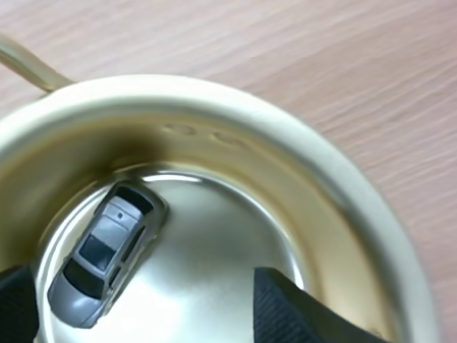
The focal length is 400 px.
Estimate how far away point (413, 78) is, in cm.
18.2
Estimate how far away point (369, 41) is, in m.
0.184
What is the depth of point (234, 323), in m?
0.178
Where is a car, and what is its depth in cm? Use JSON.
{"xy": [92, 277], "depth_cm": 17.1}
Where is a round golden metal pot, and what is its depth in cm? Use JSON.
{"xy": [260, 191], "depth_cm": 17.1}
